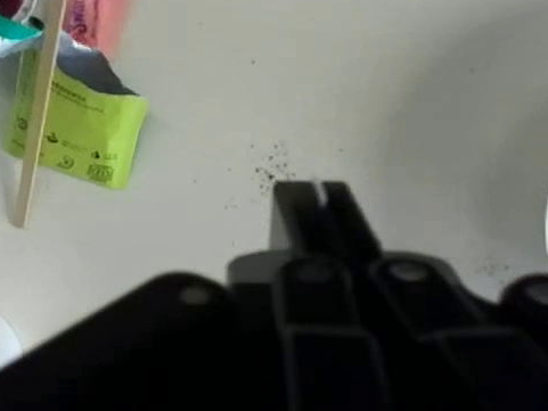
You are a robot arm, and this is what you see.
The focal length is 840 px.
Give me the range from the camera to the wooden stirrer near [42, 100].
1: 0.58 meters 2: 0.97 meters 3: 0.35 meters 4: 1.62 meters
3

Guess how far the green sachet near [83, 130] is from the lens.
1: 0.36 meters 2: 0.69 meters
1

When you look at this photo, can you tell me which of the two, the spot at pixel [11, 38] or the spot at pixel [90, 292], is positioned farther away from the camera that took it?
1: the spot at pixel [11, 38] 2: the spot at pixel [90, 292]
2

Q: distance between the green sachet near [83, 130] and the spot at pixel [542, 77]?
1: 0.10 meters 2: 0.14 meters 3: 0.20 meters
3

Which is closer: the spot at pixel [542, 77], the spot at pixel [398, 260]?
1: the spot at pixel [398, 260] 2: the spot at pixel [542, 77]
1

